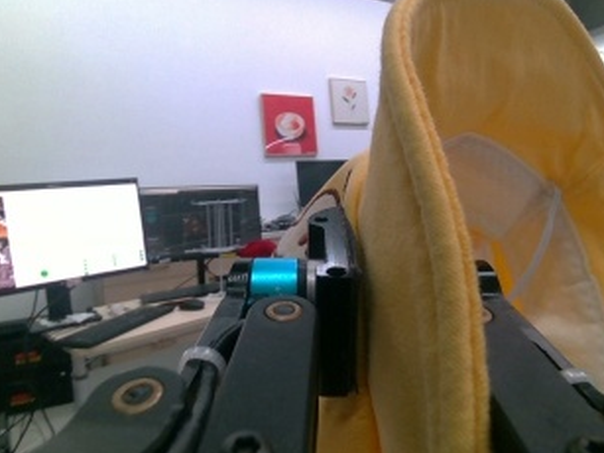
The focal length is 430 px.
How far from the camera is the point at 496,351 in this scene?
2.56 inches

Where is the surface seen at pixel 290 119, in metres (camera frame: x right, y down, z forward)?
(-0.099, -0.928, 3.704)

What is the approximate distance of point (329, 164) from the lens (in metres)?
3.673

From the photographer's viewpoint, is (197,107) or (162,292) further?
(197,107)

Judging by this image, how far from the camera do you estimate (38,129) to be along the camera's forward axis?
2.679 meters

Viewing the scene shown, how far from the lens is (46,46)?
106.22 inches

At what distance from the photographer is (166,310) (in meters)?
1.628

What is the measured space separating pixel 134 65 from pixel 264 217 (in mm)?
1445

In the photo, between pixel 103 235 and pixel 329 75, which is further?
pixel 329 75

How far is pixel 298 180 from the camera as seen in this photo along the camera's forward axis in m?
3.534

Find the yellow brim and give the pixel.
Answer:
(425,286)

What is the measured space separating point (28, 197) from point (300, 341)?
1697 mm

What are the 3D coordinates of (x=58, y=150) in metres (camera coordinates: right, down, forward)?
(-1.550, -0.482, 2.736)

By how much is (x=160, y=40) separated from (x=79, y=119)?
0.818 meters

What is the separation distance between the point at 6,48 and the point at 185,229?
181.4cm

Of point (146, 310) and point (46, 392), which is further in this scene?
point (46, 392)

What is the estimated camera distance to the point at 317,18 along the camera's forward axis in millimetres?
3840

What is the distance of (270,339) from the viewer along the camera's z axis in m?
0.068
